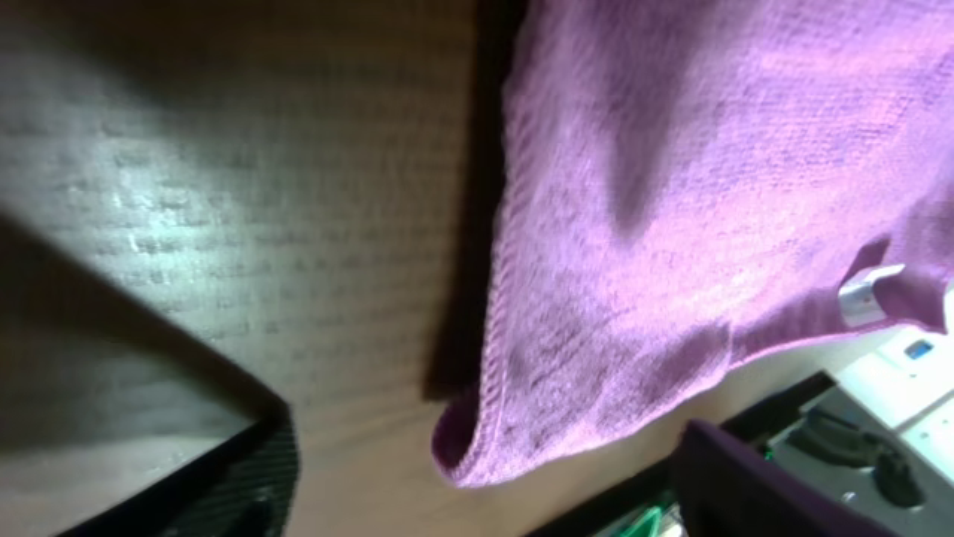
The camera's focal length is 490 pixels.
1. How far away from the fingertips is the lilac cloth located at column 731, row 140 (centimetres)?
about 8.2 centimetres
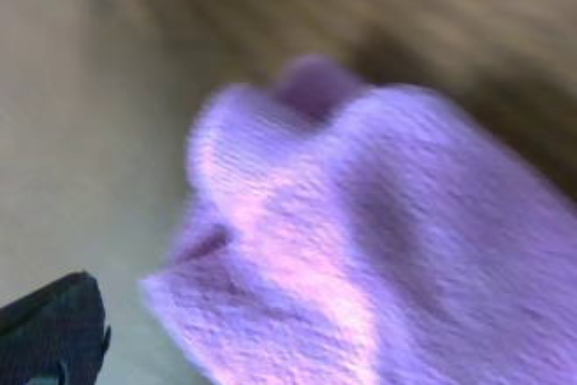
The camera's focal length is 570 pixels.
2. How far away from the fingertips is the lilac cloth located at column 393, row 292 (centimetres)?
about 4.1 centimetres
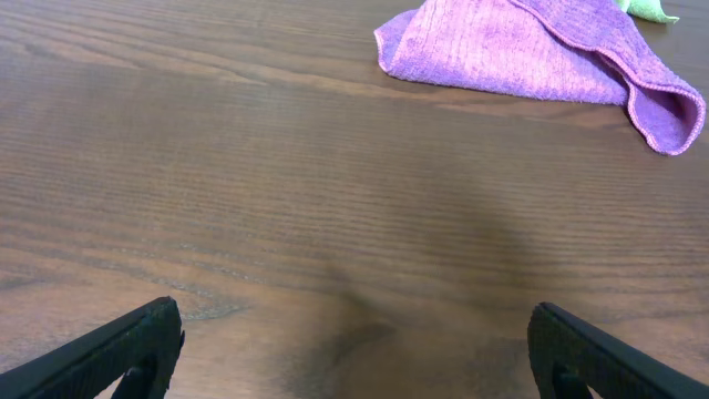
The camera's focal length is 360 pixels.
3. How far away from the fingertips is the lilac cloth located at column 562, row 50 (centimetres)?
about 33.3 centimetres
